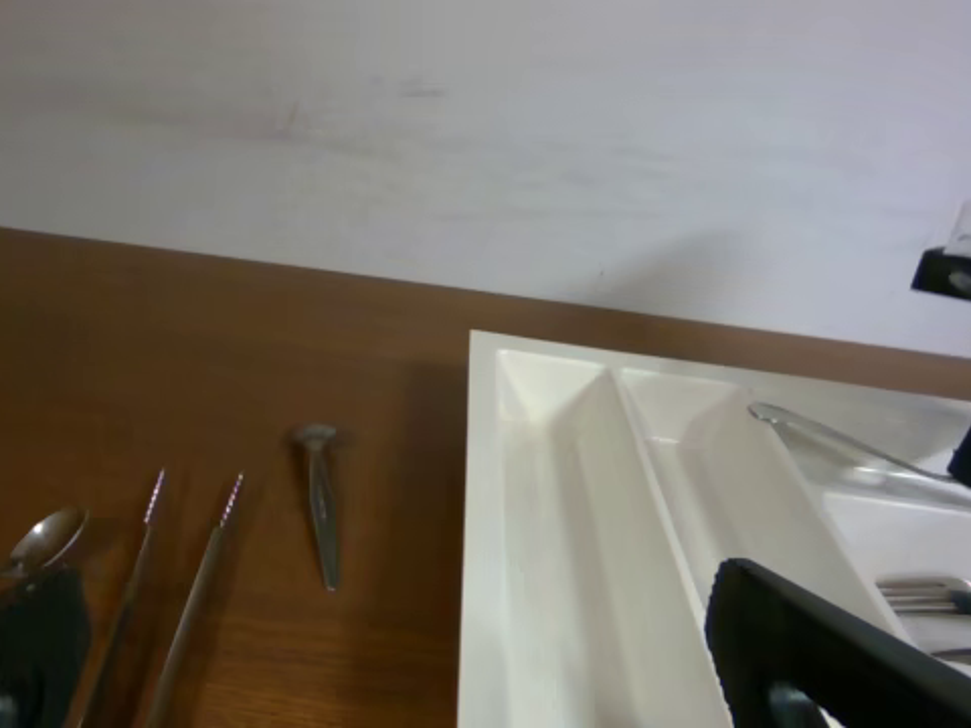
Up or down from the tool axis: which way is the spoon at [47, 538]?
It's down in the gripper's frame.
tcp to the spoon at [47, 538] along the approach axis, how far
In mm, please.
167 millimeters in the pointing direction.
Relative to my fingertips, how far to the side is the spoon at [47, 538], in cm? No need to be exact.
Maybe 17 centimeters left.
